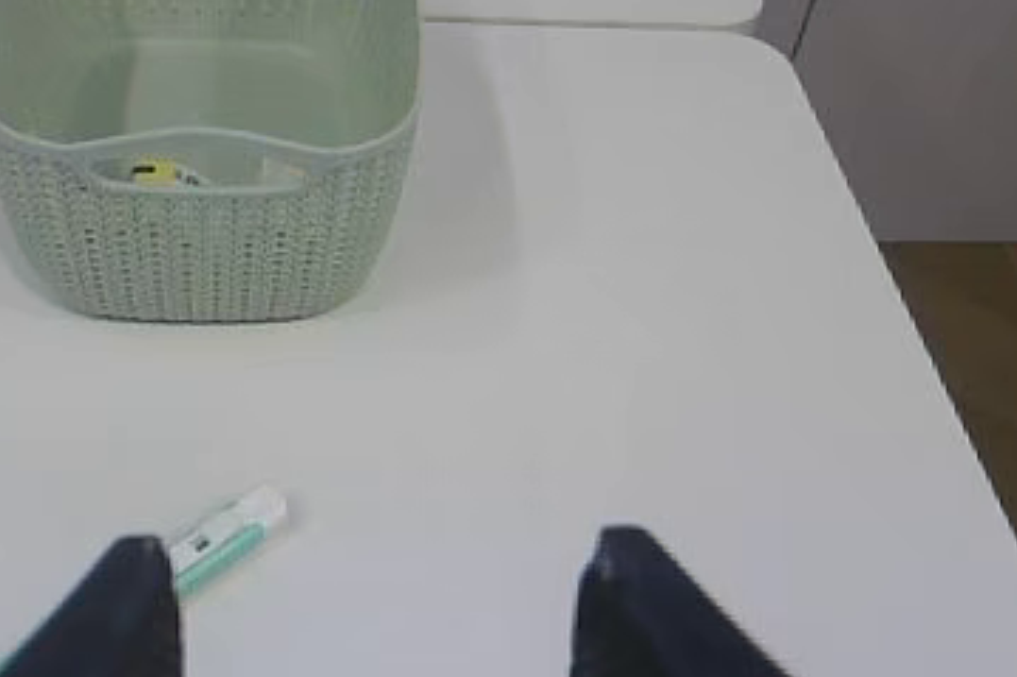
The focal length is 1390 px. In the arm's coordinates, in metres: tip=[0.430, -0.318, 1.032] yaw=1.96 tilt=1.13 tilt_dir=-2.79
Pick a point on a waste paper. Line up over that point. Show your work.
Waste paper: pixel (157, 171)
Going straight down, the gripper lands: below the picture
Offset right in the picture ≈ -0.045 m
Offset up in the picture ≈ 0.248 m
Picture right, in the arm's axes = (cos(yaw), sin(yaw)) = (cos(1.96), sin(1.96)) = (-0.379, 0.925)
Picture up, in the arm's axes = (-sin(yaw), cos(yaw)) = (-0.925, -0.379)
Move = offset right × picture right + offset up × picture up = -0.045 × (-0.379, 0.925) + 0.248 × (-0.925, -0.379) = (-0.212, -0.136) m
New position = tip + move = (0.430, -0.318) + (-0.212, -0.136) = (0.218, -0.454) m
Length of the move = √((-0.212)² + (-0.136)²) = 0.252 m
Already lined up (within 0.02 m)? 0.252 ≥ 0.02, so no
